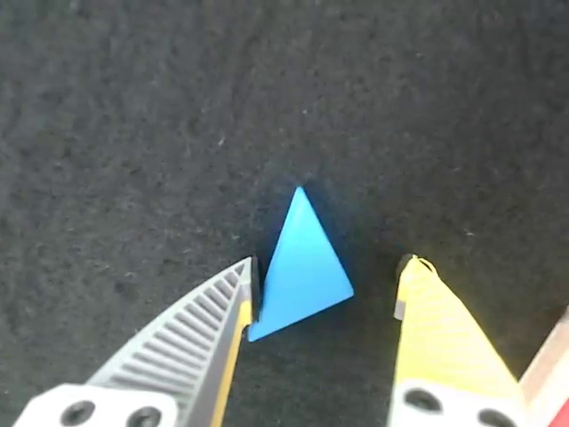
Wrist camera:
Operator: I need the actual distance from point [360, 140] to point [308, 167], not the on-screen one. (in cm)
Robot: 1.6 centimetres
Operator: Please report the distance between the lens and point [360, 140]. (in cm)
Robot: 11.2 centimetres
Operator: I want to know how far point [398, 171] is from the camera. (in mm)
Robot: 116 millimetres
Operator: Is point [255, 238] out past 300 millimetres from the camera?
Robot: No
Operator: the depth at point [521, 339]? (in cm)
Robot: 13.6 centimetres
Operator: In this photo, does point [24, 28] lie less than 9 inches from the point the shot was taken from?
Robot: Yes
